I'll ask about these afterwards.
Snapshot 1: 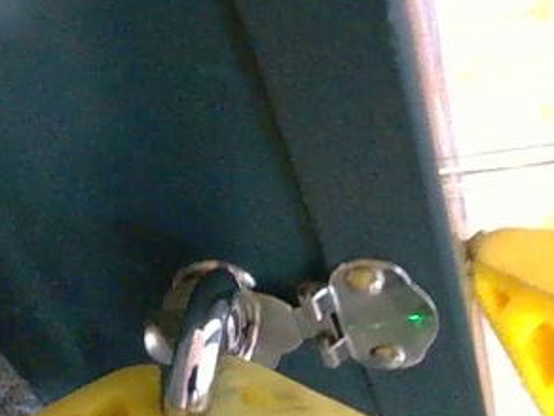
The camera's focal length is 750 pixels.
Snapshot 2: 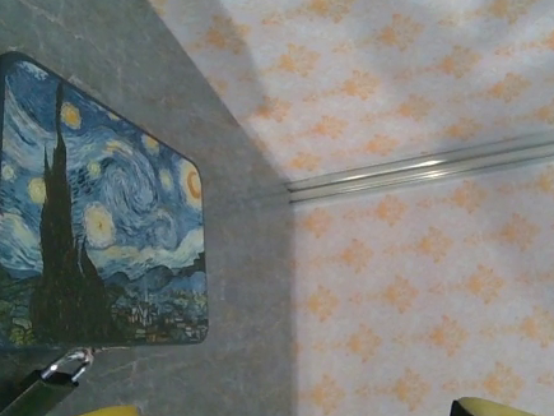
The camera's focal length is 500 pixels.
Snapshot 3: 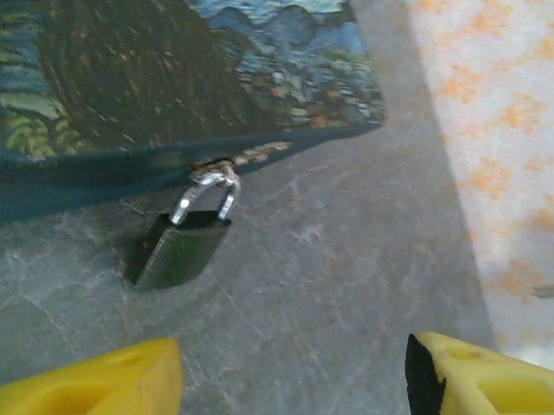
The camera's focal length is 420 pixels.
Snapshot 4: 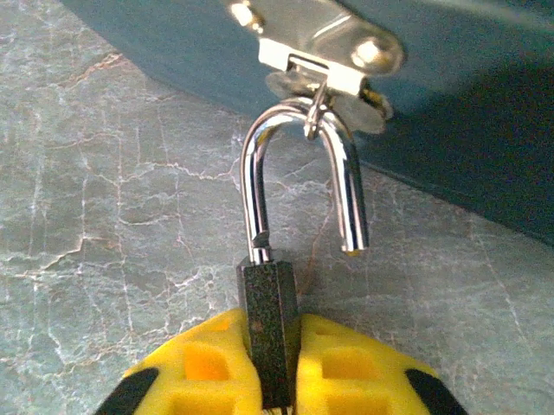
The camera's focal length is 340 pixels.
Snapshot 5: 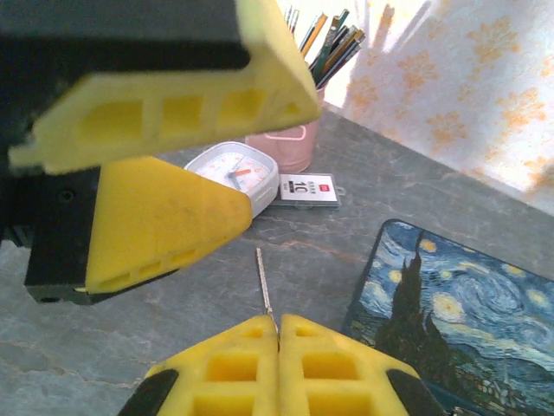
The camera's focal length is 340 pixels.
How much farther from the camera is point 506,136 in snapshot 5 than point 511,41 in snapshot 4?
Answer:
42.3 cm
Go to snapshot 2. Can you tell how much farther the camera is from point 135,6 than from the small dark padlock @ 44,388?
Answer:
21.2 cm
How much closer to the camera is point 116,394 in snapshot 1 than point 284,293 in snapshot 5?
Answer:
23.3 cm
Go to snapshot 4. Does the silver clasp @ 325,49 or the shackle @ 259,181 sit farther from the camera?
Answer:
the shackle
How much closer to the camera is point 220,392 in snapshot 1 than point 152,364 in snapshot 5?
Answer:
17.6 cm
